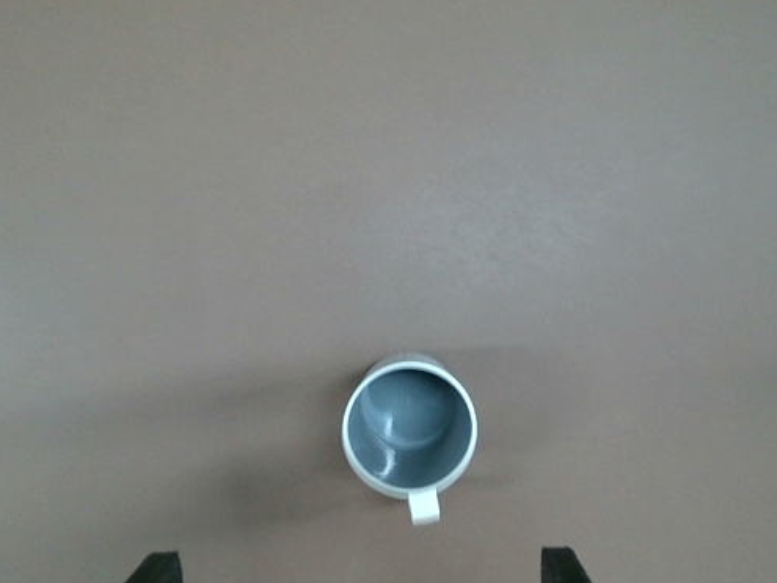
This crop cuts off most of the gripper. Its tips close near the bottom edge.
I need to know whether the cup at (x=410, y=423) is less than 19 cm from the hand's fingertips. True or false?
false
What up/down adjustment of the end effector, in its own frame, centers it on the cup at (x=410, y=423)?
3.7 cm down
